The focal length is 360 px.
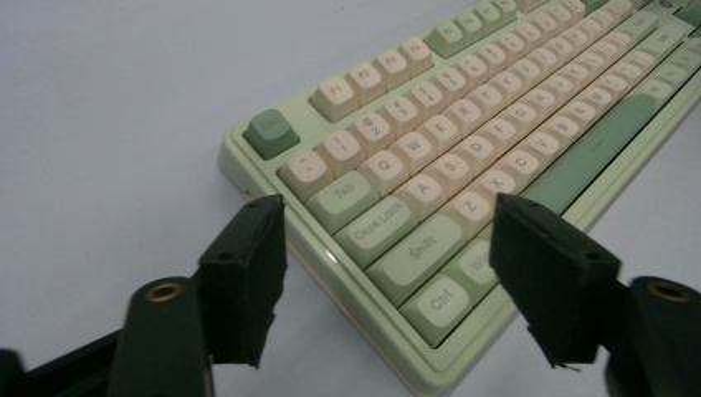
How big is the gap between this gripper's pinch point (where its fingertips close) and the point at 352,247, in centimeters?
2.8

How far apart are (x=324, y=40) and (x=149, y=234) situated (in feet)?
0.59

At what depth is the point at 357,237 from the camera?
0.14 meters

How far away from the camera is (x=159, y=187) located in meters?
0.18

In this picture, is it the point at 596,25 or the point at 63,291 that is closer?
the point at 63,291

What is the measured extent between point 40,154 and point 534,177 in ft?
0.83

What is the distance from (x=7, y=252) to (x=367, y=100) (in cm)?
17.9

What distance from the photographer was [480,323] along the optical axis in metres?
0.13

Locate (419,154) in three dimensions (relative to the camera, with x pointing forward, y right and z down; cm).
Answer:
(16.3, 3.1, -2.0)

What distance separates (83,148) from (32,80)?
0.08 m

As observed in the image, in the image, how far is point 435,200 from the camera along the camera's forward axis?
0.15 metres

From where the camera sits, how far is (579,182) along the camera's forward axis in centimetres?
16.3

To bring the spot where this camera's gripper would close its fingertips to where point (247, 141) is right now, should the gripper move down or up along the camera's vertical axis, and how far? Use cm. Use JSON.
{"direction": "up", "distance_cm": 3.4}

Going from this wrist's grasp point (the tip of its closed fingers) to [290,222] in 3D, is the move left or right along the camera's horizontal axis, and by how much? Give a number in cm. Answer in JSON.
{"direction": "left", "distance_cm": 3.4}

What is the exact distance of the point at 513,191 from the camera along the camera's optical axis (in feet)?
0.51

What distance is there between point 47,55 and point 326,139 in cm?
21.8

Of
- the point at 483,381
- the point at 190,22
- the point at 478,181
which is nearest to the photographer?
the point at 483,381

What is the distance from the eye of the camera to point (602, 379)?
0.14 m

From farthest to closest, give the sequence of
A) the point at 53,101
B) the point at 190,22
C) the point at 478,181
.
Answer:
the point at 190,22
the point at 53,101
the point at 478,181

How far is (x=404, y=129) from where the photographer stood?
172 millimetres

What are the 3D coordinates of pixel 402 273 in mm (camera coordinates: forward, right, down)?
(132, 19, 27)

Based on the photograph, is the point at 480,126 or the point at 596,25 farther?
the point at 596,25

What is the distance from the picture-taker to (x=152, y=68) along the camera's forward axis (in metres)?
0.23

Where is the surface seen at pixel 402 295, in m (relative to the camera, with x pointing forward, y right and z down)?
(0.131, 0.019, 0.035)

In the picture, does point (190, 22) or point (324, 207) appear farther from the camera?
point (190, 22)

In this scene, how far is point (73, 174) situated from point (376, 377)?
0.591 ft

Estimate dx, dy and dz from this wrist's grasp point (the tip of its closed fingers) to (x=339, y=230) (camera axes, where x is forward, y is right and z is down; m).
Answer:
(0.031, -0.014, 0.005)
